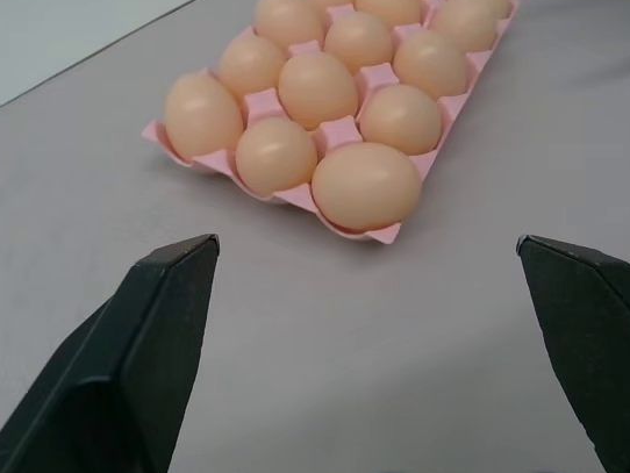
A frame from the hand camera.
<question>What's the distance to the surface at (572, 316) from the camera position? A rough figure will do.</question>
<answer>Maybe 8 cm.</answer>
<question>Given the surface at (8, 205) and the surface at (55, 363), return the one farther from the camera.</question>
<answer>The surface at (8, 205) is deeper.</answer>
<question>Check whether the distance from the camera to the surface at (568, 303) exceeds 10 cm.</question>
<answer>nope</answer>
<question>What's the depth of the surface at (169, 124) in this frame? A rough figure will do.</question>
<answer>Close to 22 cm.</answer>
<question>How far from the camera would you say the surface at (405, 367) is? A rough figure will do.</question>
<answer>Looks like 18 cm.</answer>
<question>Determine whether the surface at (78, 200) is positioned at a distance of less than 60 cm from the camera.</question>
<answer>yep</answer>
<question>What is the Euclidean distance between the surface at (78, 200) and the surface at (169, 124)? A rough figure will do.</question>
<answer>Approximately 6 cm.</answer>
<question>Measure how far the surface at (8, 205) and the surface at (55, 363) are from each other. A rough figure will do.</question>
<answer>About 21 cm apart.</answer>
